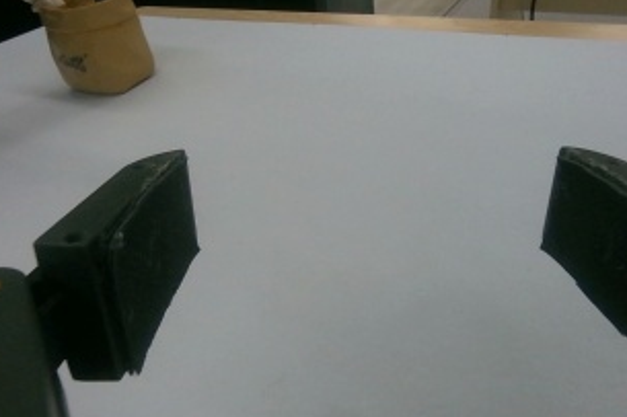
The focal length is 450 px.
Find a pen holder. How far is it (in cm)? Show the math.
Pixel: (101, 54)
Edges: (52, 57), (141, 25)
Apparent span = √((141 − 52)² + (57 − 25)²) = 95 px
True span ≈ 8.0 cm
Distance = focal length × true span / apparent span = 450 × 8.0 / 95 = 37.9 cm
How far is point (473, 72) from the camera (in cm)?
35.2
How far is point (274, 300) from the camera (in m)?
0.198
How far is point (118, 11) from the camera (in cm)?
36.9
